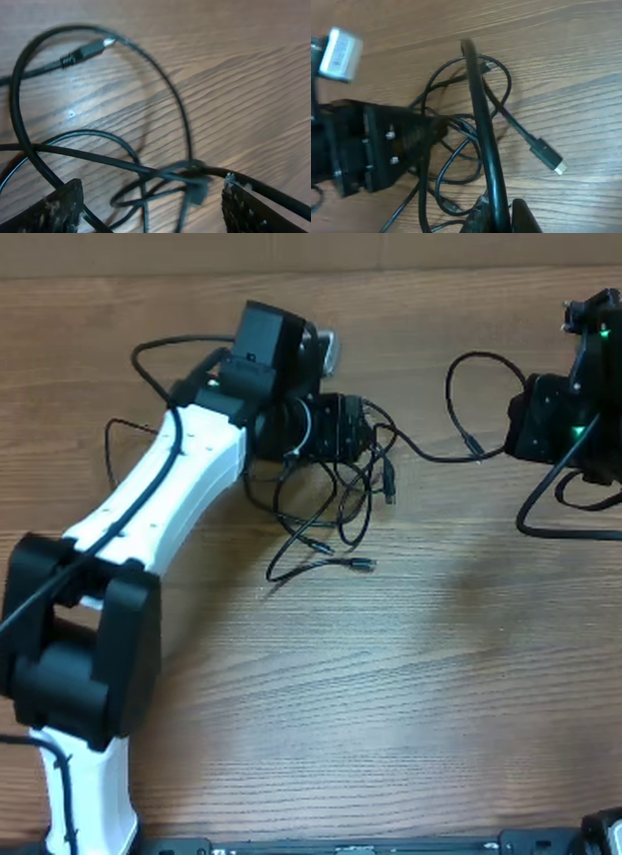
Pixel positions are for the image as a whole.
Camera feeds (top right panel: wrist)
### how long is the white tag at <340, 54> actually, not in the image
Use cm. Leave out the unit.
4.0

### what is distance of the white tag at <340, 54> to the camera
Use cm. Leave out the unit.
24.0

